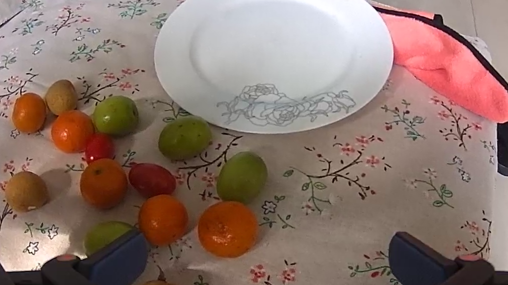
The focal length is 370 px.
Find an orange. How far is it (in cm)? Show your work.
Pixel: (226, 225)
Edge pixels: (197, 229), (257, 229)
Size in pixels = 257 - 197 = 60 px
True size ≈ 3.3 cm
Distance = focal length · true size / size in pixels = 370 · 3.3 / 60 = 20.4 cm
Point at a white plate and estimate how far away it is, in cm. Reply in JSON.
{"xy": [262, 54], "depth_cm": 31.4}
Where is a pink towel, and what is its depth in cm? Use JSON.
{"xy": [435, 54], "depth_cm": 30.7}
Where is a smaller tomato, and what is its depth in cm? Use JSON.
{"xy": [151, 180], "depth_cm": 22.2}
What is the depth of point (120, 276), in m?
0.103
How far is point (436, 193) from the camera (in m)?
0.250
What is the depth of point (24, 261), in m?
0.196
